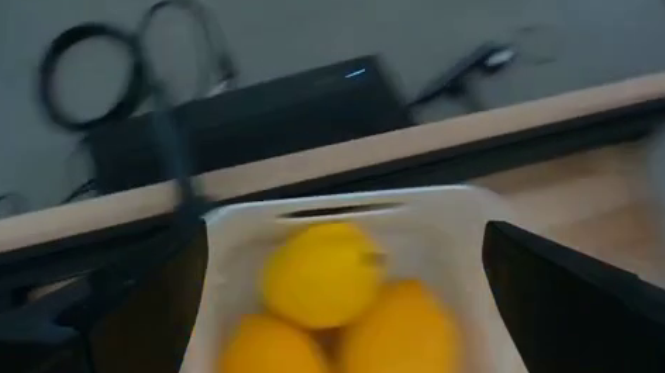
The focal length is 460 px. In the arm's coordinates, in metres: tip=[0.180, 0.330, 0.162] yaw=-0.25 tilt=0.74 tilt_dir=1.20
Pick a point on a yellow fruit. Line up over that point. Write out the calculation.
Yellow fruit: at (323, 275)
Going straight down, the gripper lands at: (312, 293)
Offset right in the image ≈ 0.004 m
Offset up in the image ≈ 0.007 m
Image right, in the arm's axes = (cos(yaw), sin(yaw)) = (cos(-0.25), sin(-0.25)) = (0.969, -0.247)
Image up, in the arm's axes = (-sin(yaw), cos(yaw)) = (0.247, 0.969)
Move = offset right × image right + offset up × image up = 0.004 × (0.969, -0.247) + 0.007 × (0.247, 0.969) = (0.006, 0.006) m
Goal = tip + move = (0.180, 0.330) + (0.006, 0.006) = (0.186, 0.336) m
Distance to move = √(0.006² + 0.006²) = 0.008 m
Lined up before the move (within 0.02 m)? 0.008 < 0.02, so yes
